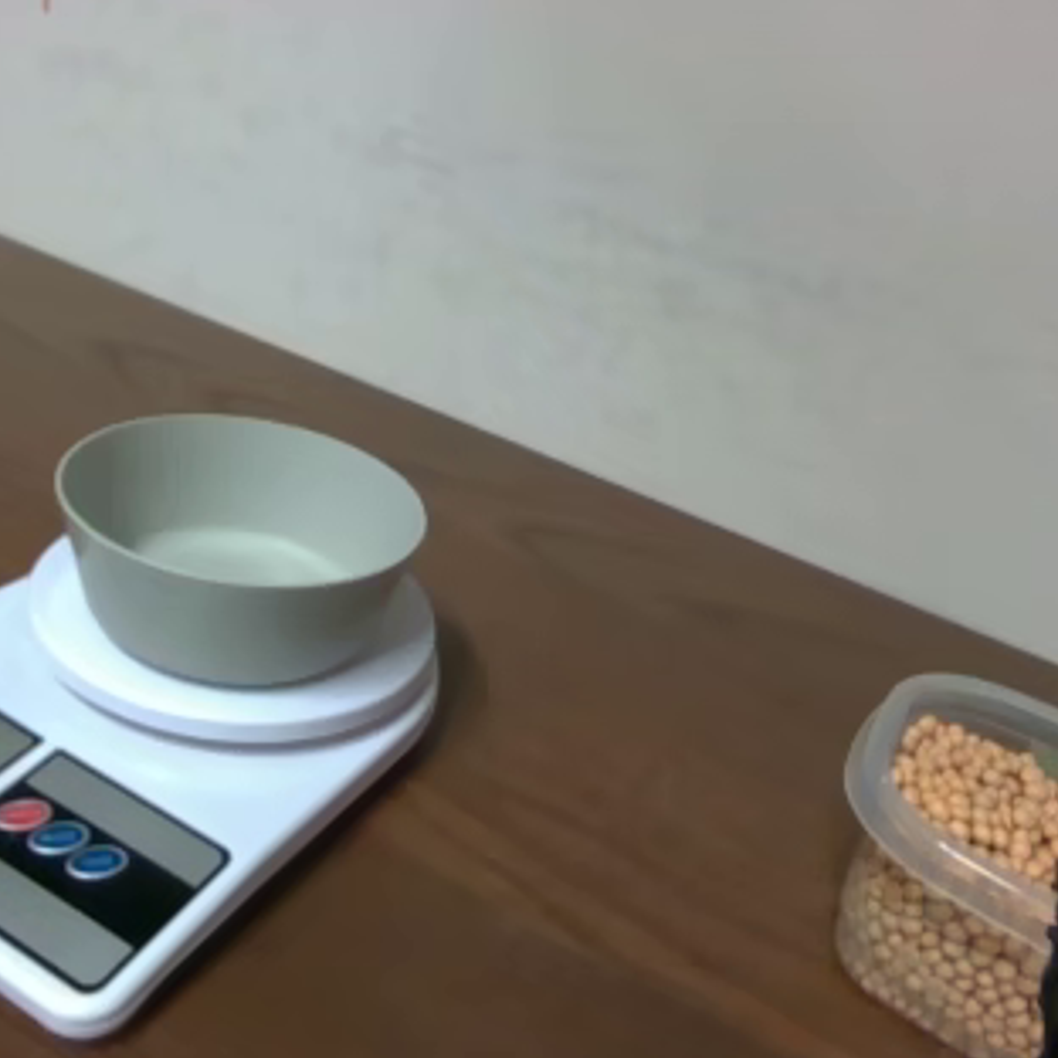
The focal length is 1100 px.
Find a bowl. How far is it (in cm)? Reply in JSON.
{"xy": [242, 527], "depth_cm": 41.5}
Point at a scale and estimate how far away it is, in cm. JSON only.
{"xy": [93, 791], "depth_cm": 32.1}
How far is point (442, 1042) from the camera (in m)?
0.296
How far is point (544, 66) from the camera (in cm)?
59.8
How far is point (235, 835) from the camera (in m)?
0.316
